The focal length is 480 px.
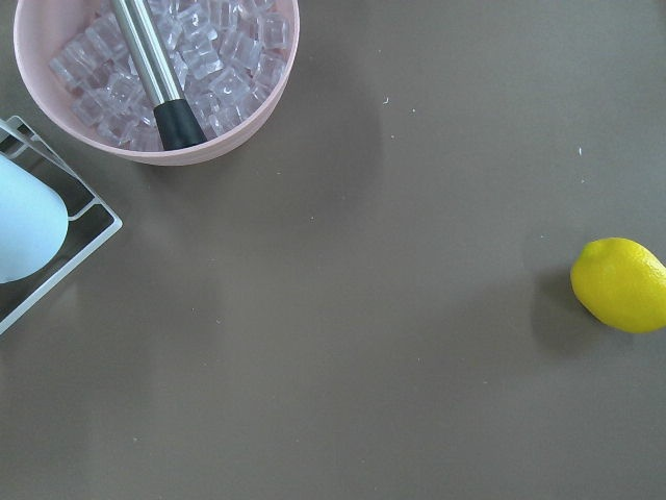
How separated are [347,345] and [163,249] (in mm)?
173

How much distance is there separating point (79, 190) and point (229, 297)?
15.4 centimetres

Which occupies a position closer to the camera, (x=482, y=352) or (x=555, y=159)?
(x=482, y=352)

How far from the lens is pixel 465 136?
437 millimetres

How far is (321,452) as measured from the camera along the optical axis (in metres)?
0.387

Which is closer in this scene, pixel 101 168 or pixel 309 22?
pixel 101 168

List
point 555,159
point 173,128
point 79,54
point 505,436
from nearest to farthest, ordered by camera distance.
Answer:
point 173,128
point 79,54
point 505,436
point 555,159

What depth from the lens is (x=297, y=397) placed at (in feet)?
1.289

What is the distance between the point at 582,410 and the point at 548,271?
0.119 metres

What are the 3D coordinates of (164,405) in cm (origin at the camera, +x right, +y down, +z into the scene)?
(-13.5, 12.2, 38.6)

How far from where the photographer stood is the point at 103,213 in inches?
15.84

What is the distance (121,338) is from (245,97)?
0.709 feet

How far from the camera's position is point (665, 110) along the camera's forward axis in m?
0.453

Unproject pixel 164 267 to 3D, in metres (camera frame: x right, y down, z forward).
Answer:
(-0.141, 0.012, 0.404)

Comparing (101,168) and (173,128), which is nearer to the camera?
(173,128)

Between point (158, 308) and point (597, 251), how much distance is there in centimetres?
35.7

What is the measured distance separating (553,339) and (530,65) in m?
0.252

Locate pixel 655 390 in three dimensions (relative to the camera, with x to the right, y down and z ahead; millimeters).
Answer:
(273, 117, 410)

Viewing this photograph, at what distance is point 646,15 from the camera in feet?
1.536

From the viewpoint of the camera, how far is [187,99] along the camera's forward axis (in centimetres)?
37.1

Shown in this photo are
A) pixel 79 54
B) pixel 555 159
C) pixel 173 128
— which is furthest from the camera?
pixel 555 159

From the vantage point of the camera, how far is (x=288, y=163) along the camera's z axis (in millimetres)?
424

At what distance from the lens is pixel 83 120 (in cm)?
36.5
